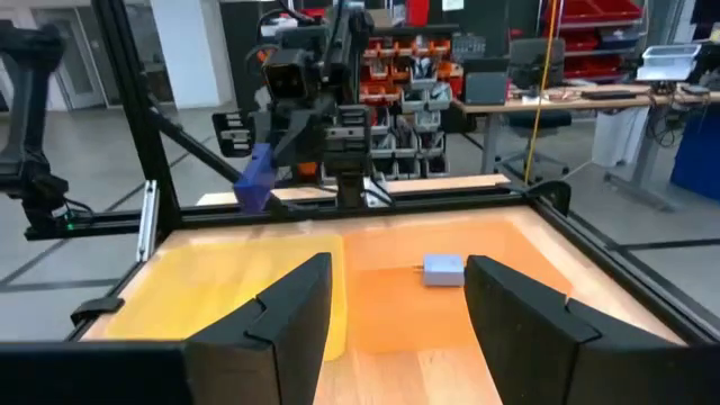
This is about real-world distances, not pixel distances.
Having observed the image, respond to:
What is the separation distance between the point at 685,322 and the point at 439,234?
0.302m

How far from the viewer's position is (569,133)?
153.07 inches

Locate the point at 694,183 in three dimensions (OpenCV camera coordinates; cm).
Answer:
(243.1, -15.1, 263.8)

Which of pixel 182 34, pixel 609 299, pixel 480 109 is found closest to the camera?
pixel 609 299

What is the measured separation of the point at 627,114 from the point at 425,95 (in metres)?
1.907

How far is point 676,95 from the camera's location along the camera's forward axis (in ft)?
7.072

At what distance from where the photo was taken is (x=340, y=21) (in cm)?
59.6

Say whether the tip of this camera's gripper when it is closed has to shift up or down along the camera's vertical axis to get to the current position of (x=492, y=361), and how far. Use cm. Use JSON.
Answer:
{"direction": "down", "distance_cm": 1.9}

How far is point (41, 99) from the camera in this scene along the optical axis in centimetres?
63.6

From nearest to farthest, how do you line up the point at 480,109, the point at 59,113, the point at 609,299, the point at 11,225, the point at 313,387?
the point at 313,387 < the point at 609,299 < the point at 480,109 < the point at 11,225 < the point at 59,113

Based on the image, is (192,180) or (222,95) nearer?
(192,180)

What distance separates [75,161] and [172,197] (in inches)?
163.29

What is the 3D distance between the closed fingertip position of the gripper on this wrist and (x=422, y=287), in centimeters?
43.1

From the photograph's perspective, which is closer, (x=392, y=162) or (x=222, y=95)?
(x=392, y=162)

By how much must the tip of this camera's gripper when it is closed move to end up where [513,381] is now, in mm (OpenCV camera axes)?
(22, 20, -31)

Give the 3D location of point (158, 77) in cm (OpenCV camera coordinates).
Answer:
(-271.3, -170.4, 483.5)

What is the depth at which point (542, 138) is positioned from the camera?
12.226 ft

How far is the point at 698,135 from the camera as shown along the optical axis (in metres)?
2.556

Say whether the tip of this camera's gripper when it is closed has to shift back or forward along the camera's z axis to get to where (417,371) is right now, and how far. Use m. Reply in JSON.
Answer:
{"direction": "forward", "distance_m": 0.280}

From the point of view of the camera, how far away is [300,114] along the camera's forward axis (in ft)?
1.289

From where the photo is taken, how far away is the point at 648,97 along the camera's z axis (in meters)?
2.153

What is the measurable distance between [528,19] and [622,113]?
2040 mm

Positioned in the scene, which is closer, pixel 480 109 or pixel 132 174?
pixel 480 109

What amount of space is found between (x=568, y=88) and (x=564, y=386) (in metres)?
2.955

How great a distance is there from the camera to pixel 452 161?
3368mm

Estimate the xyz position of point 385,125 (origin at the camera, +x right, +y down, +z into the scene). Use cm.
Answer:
(15.1, -49.9, 230.1)

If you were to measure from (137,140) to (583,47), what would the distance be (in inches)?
194.79
